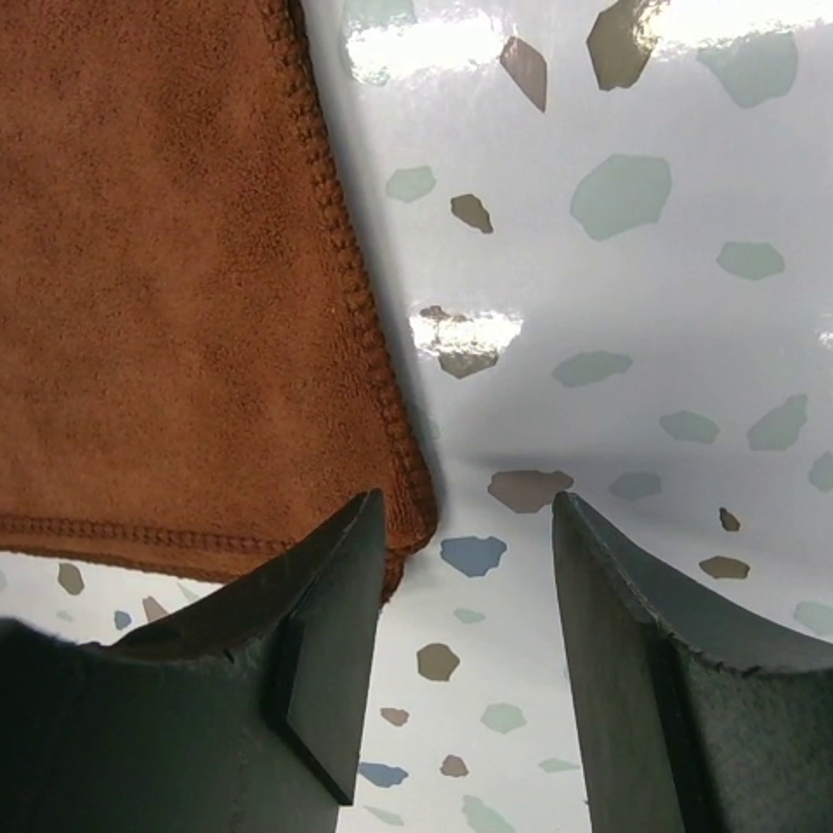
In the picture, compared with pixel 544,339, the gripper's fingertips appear lower.
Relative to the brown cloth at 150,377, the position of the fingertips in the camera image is lower.
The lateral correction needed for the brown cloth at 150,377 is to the left.
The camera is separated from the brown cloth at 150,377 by 18.1 centimeters.
